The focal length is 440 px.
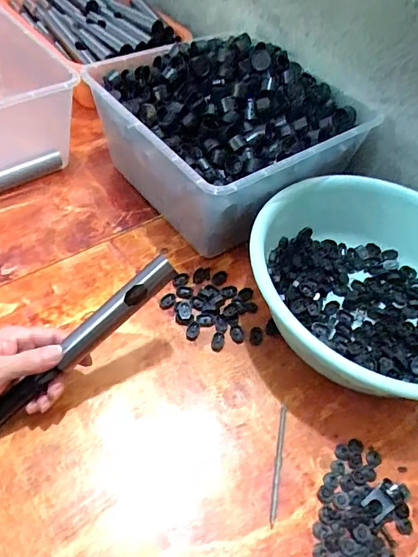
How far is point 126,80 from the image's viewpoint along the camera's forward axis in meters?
0.560

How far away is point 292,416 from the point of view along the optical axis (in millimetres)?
456

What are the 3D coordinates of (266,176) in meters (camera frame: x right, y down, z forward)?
(0.063, -0.112, 0.477)

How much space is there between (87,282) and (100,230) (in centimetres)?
8.8

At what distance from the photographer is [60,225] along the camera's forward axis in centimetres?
59.0

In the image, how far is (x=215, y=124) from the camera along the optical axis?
0.562m

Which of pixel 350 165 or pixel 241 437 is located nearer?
pixel 241 437

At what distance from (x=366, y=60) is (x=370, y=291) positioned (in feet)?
0.971

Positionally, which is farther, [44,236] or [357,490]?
[44,236]

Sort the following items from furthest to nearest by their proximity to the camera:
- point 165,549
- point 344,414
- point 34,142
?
1. point 34,142
2. point 344,414
3. point 165,549

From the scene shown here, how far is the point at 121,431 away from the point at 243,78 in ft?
1.546

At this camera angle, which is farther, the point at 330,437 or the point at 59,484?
the point at 330,437

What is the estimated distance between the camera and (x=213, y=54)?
0.577m

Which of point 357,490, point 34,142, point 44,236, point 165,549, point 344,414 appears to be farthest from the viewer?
point 34,142

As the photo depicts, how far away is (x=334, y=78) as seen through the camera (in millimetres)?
598

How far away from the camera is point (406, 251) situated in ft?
1.933

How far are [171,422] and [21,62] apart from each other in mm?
614

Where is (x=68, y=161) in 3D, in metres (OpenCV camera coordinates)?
(-0.219, -0.183, 0.676)

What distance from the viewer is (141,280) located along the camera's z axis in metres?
0.402

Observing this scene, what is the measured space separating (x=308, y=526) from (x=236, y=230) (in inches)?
13.19

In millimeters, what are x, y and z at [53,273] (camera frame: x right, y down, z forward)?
(-193, -6, 539)

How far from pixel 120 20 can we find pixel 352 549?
2.555ft

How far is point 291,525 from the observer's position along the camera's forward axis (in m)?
0.394
